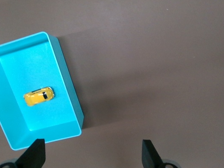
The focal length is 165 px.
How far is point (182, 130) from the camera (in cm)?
59.3
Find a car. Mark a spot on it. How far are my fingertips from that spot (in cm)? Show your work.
Where the fingertips would meet: pixel (94, 142), depth ≈ 16.4 cm
Car: pixel (39, 97), depth ≈ 54.5 cm
Forward = object depth - fingertip depth = 54.5 - 16.4 = 38.1 cm
Right of the fingertips ≈ -20.8 cm
Down from the fingertips ≈ -0.6 cm
Straight-line distance = √(forward² + right² + down²) = √(38.1² + (-20.8)² + (-0.6)²) = 43.4 cm
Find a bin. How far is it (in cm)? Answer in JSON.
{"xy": [67, 83], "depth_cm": 50.3}
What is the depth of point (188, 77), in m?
0.548
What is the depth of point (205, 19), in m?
0.504
